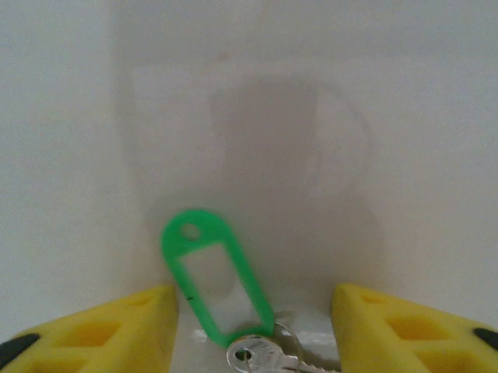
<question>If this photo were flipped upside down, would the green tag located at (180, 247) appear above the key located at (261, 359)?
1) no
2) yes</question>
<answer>1</answer>
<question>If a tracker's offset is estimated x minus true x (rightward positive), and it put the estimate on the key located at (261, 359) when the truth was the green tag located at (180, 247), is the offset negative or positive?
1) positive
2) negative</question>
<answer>1</answer>
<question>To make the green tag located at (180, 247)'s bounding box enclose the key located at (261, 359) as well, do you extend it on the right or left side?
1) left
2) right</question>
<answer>2</answer>
